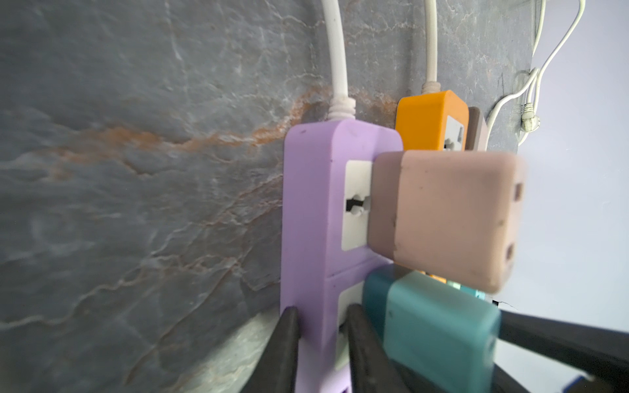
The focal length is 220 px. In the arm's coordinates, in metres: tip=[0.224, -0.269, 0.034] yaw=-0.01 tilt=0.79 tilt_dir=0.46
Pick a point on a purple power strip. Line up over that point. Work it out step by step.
Purple power strip: pixel (322, 269)
Where the gripper would land: (316, 320)
Error right in the image ≈ -0.003 m
Error up in the image ≈ 0.026 m
Image right, in the arm's axes = (cos(yaw), sin(yaw)) = (cos(-0.01), sin(-0.01)) = (1.000, -0.010)
Image up, in the arm's axes = (-sin(yaw), cos(yaw)) = (0.010, 1.000)
Move = error right * image right + error up * image up = -0.003 * (1.000, -0.010) + 0.026 * (0.010, 1.000) = (-0.003, 0.026) m
Target = tip + move = (0.224, -0.269) + (-0.003, 0.026) = (0.221, -0.243) m
Distance to move = sqrt((-0.003)^2 + 0.026^2) = 0.026 m
Already lined up (within 0.02 m)? 0.026 >= 0.02, so no
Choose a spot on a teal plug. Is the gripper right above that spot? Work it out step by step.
Teal plug: pixel (435, 326)
Where the gripper would land: (316, 320)
Error right in the image ≈ 0.018 m
Error up in the image ≈ 0.011 m, ignoring height (the point only appears below the landing spot because of the viewpoint)
Image right, in the arm's axes = (cos(yaw), sin(yaw)) = (cos(-0.01), sin(-0.01)) = (1.000, -0.010)
Image up, in the arm's axes = (-sin(yaw), cos(yaw)) = (0.010, 1.000)
Move = error right * image right + error up * image up = 0.018 * (1.000, -0.010) + 0.011 * (0.010, 1.000) = (0.018, 0.011) m
Target = tip + move = (0.224, -0.269) + (0.018, 0.011) = (0.242, -0.258) m
Distance to move = sqrt(0.018^2 + 0.011^2) = 0.021 m
Lined up (within 0.02 m)? 0.021 >= 0.02, so no
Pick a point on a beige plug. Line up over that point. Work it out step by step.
Beige plug: pixel (444, 216)
Where the gripper would land: (316, 320)
Error right in the image ≈ 0.017 m
Error up in the image ≈ 0.047 m
Image right, in the arm's axes = (cos(yaw), sin(yaw)) = (cos(-0.01), sin(-0.01)) = (1.000, -0.010)
Image up, in the arm's axes = (-sin(yaw), cos(yaw)) = (0.010, 1.000)
Move = error right * image right + error up * image up = 0.017 * (1.000, -0.010) + 0.047 * (0.010, 1.000) = (0.017, 0.047) m
Target = tip + move = (0.224, -0.269) + (0.017, 0.047) = (0.241, -0.222) m
Distance to move = sqrt(0.017^2 + 0.047^2) = 0.050 m
Already lined up (within 0.02 m)? 0.050 >= 0.02, so no
